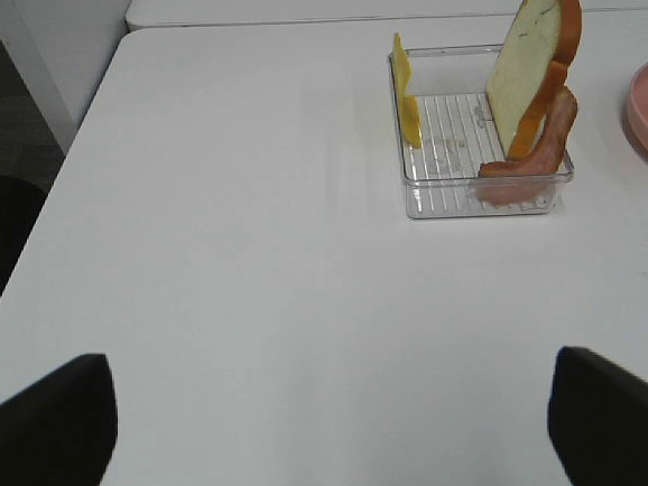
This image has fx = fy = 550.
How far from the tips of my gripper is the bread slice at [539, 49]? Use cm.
42.7
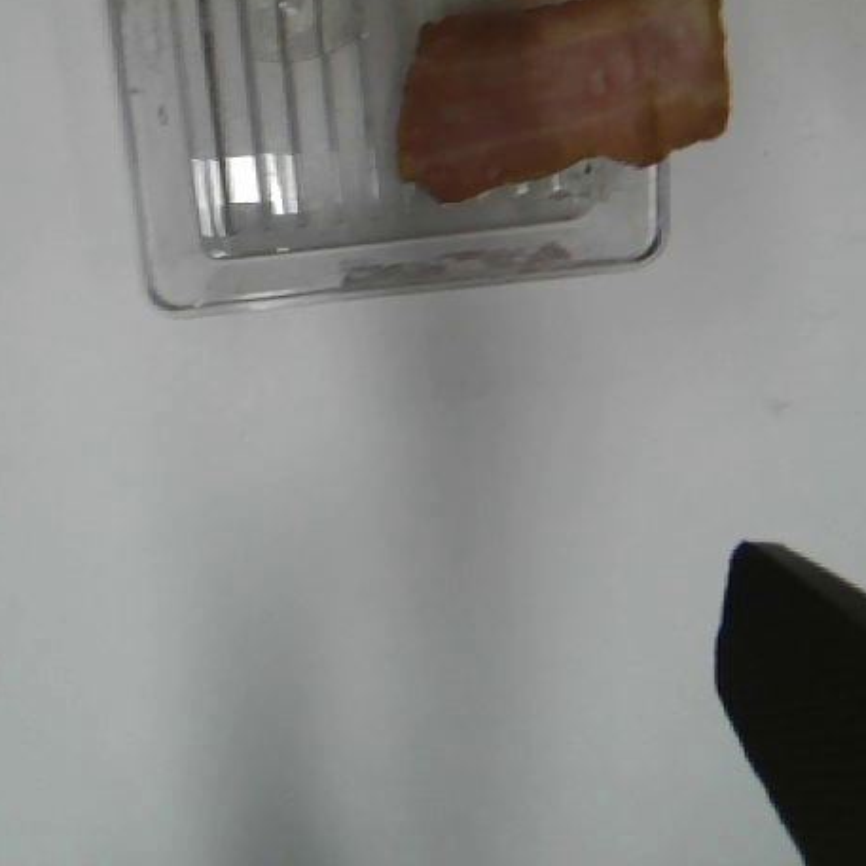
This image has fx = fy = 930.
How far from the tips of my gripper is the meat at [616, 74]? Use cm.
18.6
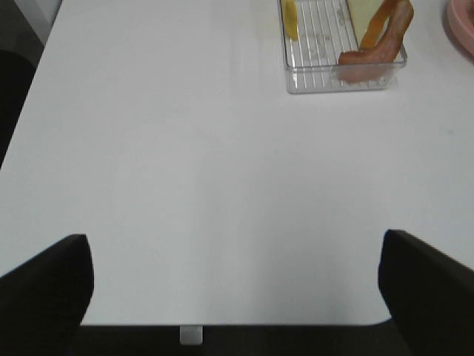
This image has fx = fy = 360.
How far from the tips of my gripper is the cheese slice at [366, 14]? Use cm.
43.2
